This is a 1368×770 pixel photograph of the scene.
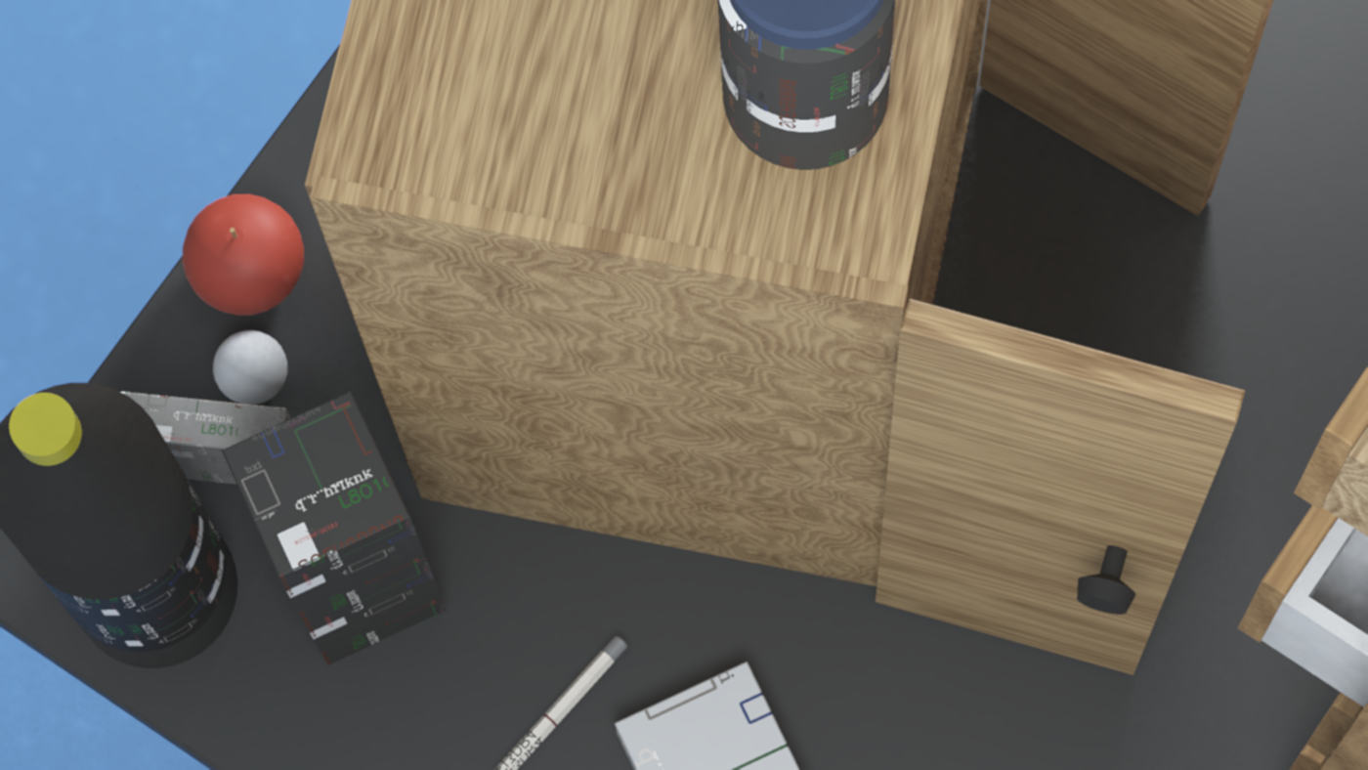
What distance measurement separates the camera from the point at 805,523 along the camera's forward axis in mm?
1858

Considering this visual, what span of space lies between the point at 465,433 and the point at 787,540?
18.6 cm

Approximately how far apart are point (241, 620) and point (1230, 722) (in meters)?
0.526

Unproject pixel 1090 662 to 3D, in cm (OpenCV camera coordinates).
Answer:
(21.4, 14.6, 193.3)

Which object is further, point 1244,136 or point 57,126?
point 57,126

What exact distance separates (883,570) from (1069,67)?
0.935ft

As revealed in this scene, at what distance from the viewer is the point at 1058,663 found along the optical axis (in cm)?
193.8

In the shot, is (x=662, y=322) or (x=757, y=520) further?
(x=757, y=520)

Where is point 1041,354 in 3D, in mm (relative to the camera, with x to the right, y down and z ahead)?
(145, -12, 1491)

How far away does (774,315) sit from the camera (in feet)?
5.060

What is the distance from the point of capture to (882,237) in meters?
1.507

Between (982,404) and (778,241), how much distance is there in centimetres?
12.2

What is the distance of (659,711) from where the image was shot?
190.6cm

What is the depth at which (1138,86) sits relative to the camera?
189.7 centimetres

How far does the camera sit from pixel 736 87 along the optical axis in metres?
1.461

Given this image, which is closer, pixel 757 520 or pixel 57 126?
pixel 757 520

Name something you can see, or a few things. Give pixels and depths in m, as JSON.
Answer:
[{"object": "ball", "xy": [250, 367], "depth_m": 1.958}, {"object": "bottle", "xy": [113, 525], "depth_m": 1.720}]

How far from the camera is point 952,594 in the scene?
6.179 ft
